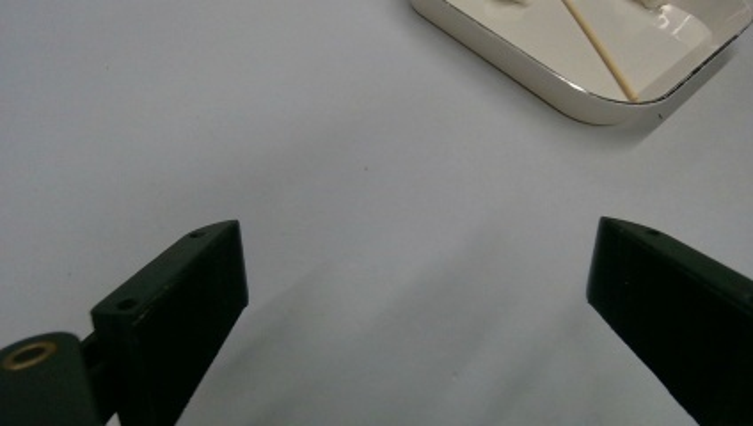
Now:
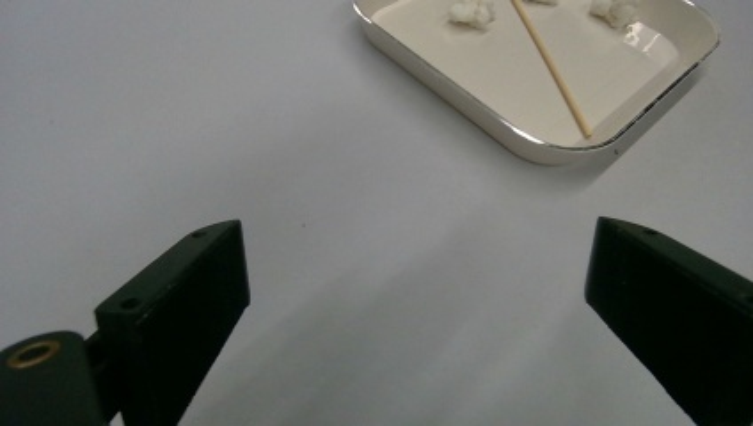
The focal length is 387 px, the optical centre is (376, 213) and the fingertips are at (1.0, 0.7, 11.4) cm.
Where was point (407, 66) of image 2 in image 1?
[457, 31]
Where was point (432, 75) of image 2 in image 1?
[485, 35]
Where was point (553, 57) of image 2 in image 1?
[592, 31]
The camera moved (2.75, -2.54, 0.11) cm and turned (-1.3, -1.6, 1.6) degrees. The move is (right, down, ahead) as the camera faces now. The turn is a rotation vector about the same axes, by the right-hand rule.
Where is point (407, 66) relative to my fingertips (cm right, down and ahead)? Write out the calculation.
In image 1: (457, 31)
Lens distortion: small
With the camera's turn undone = (457, 31) rotated by (1.3, 1.6, -1.6) degrees = (464, 17)
Parallax in x = 464 - 407 = 57 px
Pixels from centre = 464 - 376 = 88 px
Depth = (focal length · move right - pixels from centre · move ahead) / parallax = (387 · 2.75 - 88 · 0.11) / 57 = (1064.25 - 9.68) / 57 = 1054.57 / 57 = 18.5 cm
Right of the camera = (x - centre x) · depth / focal length = (407 - 376) · 18.5 / 387 = 1.5 cm
Down from the camera = (y - centre y) · depth / focal length = (66 - 213) · 18.5 / 387 = -7.0 cm
From the fingertips = (right, down, depth) - fingertips = (1.5, -7.0, 18.5) - (1.0, 0.7, 11.4) = (0.5, -7.7, 7.1) cm
Between the fingers? no
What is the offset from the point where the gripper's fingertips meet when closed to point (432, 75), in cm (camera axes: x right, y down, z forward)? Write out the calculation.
In image 1: (485, 35)
Lens distortion: small
With the camera's turn undone = (485, 35) rotated by (1.3, 1.6, -1.6) degrees = (493, 20)
Parallax in x = 493 - 432 = 61 px
Pixels from centre = 493 - 376 = 117 px
Depth = (focal length · move right - pixels from centre · move ahead) / parallax = (387 · 2.75 - 117 · 0.11) / 61 = (1064.25 - 12.87) / 61 = 1051.38 / 61 = 17.2 cm
Right of the camera = (x - centre x) · depth / focal length = (432 - 376) · 17.2 / 387 = 2.5 cm
Down from the camera = (y - centre y) · depth / focal length = (75 - 213) · 17.2 / 387 = -6.1 cm
From the fingertips = (right, down, depth) - fingertips = (2.5, -6.1, 17.2) - (1.0, 0.7, 11.4) = (1.5, -6.8, 5.8) cm
Between the fingers? no
